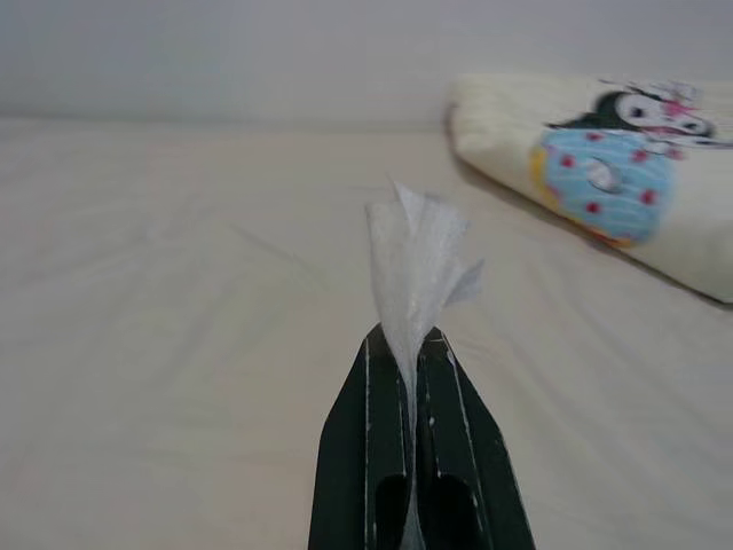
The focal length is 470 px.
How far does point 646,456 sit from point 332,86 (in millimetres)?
720

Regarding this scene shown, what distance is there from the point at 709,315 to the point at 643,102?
1.464 ft

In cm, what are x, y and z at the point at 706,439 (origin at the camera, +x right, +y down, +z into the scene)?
(21.7, 10.8, 29.9)

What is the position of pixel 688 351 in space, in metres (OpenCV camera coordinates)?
(0.253, 0.063, 0.368)

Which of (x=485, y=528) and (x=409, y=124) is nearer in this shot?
(x=485, y=528)

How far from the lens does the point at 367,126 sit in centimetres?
83.6

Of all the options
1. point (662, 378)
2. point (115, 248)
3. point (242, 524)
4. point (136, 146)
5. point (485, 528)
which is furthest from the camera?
point (136, 146)

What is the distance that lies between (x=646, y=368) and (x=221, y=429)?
0.312 meters

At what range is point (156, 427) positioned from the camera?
0.305 metres

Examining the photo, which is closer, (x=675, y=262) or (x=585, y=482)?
(x=585, y=482)

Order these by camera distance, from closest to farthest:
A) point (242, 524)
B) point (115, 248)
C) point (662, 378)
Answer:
point (242, 524)
point (662, 378)
point (115, 248)

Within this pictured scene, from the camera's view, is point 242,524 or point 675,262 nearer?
point 242,524

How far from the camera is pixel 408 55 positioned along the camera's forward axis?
793 millimetres

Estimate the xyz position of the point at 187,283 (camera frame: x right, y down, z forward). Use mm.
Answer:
(-172, 11, 439)

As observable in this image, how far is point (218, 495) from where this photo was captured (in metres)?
0.268

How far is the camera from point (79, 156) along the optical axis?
741 mm

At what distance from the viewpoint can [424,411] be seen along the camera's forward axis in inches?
2.94

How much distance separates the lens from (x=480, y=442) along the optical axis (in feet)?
0.236

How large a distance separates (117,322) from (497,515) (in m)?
0.401

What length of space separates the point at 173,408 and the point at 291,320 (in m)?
0.115

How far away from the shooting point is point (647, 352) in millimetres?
367

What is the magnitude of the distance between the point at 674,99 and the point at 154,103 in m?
0.857

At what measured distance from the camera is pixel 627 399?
327mm
